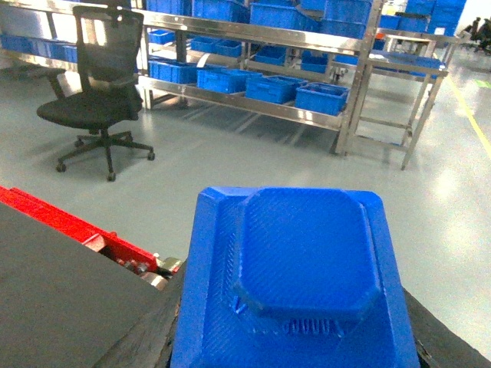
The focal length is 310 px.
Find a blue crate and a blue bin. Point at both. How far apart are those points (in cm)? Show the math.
Blue crate: at (281, 14), depth ~ 225.2 cm
Blue bin: at (319, 97), depth ~ 240.4 cm
Difference across the image ~ 64.0 cm
Depth difference = 240.4 - 225.2 = 15.2 cm
Distance = sqrt(difference across the image**2 + depth difference**2) = sqrt(64.0**2 + 15.2**2) = 65.8 cm
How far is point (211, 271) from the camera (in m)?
0.067
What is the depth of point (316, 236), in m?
0.067
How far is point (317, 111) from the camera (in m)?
2.453
